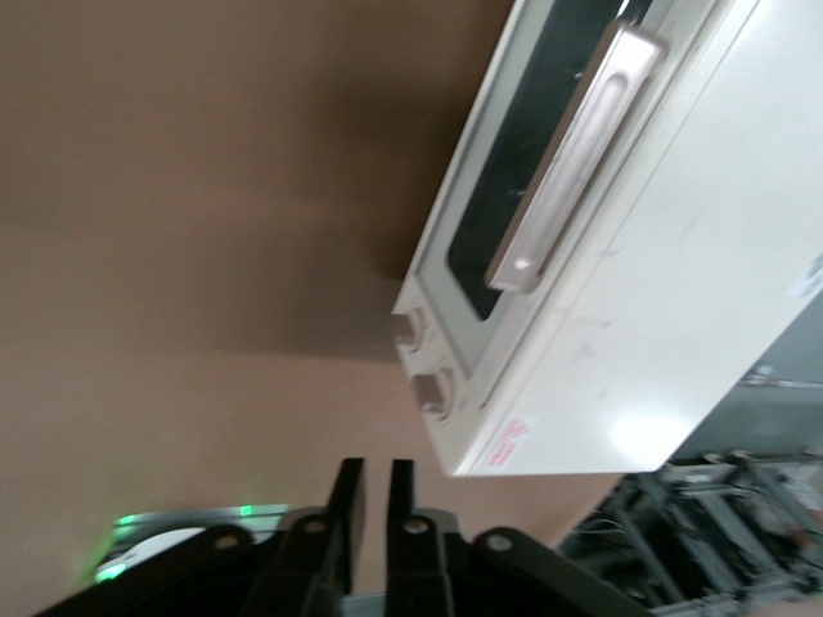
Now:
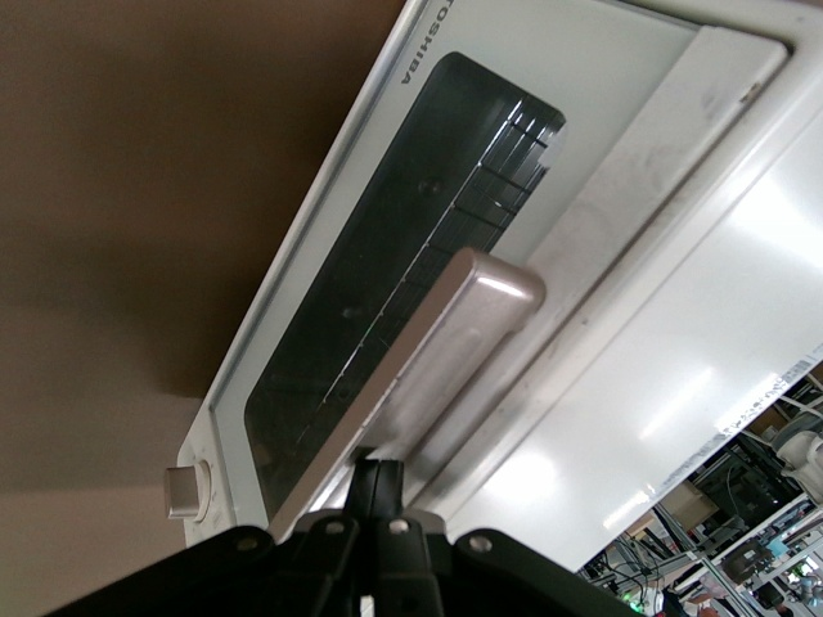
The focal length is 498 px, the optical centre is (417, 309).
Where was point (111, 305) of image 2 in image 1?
[346, 195]
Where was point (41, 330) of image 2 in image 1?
[305, 216]
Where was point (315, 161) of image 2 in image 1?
[483, 67]
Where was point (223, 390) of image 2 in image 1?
[423, 257]
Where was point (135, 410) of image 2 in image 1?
[358, 288]
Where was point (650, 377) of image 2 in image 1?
[761, 112]
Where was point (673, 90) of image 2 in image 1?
out of view
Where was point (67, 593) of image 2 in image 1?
[309, 454]
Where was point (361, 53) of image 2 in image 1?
out of view
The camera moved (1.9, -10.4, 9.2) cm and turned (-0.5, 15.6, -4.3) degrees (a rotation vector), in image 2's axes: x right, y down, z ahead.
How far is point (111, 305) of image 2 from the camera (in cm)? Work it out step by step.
In image 1: (346, 195)
Lens distortion: small
Without the rotation = (346, 195) rotated by (0.5, -15.6, 4.3) degrees = (208, 170)
Disparity in y = 170 - 305 = -135 px
Pixels from centre = 170 - 309 = -139 px
Depth = (focal length * move down - pixels from centre * move ahead) / disparity = (498 * (-10.4) - (-139) * 9.2) / (-135) = (-5179.2 - (-1278.8)) / (-135) = -3900.4 / (-135) = 28.9 cm
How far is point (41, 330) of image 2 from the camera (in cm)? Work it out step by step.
In image 1: (305, 216)
Lens distortion: small
Without the rotation = (305, 216) rotated by (0.5, -15.6, 4.3) degrees = (158, 187)
Disparity in y = 187 - 330 = -143 px
Pixels from centre = 187 - 309 = -122 px
Depth = (focal length * move down - pixels from centre * move ahead) / disparity = (498 * (-10.4) - (-122) * 9.2) / (-143) = (-5179.2 - (-1122.4)) / (-143) = -4056.8 / (-143) = 28.4 cm
